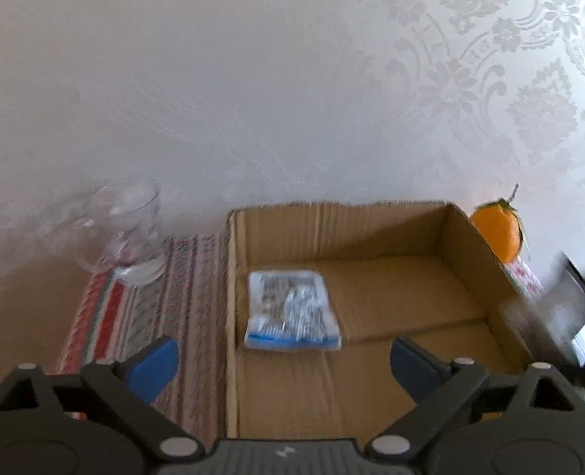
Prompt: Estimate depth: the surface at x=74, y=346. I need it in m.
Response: 0.286 meters.

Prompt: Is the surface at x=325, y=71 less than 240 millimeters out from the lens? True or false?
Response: false

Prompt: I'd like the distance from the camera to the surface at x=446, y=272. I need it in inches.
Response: About 14.9 inches.

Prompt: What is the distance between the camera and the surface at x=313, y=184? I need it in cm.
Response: Depth: 41.5 centimeters.

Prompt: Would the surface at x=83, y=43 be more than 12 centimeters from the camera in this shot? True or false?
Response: true

